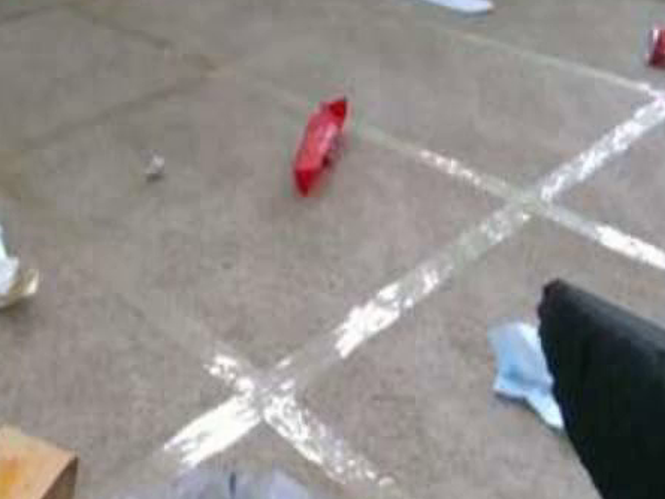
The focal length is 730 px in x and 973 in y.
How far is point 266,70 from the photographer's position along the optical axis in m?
1.540

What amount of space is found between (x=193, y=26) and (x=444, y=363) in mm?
1142

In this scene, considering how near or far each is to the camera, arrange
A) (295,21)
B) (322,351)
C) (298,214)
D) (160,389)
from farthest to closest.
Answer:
(295,21), (298,214), (322,351), (160,389)

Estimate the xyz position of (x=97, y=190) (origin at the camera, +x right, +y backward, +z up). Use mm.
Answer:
(-360, -1093, 69)

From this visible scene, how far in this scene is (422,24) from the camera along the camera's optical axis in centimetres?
184.1

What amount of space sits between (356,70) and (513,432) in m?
0.905

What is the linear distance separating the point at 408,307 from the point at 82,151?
2.002 feet

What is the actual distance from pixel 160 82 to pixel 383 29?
0.576 m

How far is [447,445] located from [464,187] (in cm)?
49.0

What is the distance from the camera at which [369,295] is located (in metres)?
0.932

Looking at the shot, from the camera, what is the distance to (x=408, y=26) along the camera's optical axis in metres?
1.816

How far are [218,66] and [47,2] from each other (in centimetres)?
64.8

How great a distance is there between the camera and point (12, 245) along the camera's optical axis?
0.962 metres

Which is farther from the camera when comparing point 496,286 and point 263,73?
point 263,73

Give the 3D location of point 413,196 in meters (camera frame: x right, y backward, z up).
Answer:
(0.117, -1.148, 0.058)

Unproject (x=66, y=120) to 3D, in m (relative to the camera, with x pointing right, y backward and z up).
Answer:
(-0.487, -1.298, 0.180)

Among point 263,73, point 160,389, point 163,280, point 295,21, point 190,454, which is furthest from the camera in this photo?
point 295,21

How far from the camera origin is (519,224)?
3.613 ft

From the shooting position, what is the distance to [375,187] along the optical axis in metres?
1.158

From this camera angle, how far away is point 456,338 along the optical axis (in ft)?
2.888

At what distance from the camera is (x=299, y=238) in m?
1.030

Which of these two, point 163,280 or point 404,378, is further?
point 163,280

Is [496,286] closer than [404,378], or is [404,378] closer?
[404,378]
